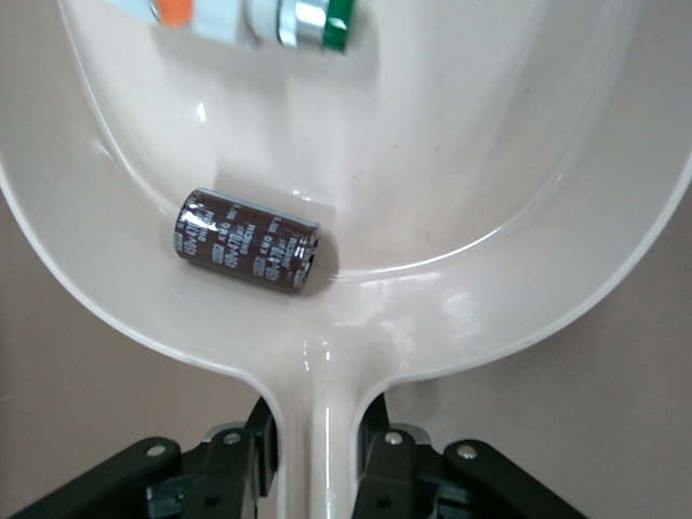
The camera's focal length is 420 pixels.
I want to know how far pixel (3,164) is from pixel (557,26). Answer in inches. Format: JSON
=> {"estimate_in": 7.3}
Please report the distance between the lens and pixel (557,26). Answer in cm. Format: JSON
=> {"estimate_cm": 14.2}
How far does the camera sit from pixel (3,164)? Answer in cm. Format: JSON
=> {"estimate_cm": 12.8}
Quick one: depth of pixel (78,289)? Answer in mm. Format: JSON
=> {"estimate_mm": 132}
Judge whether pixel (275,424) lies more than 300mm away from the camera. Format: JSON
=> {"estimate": false}
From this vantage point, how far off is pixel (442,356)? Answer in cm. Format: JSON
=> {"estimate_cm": 13.9}
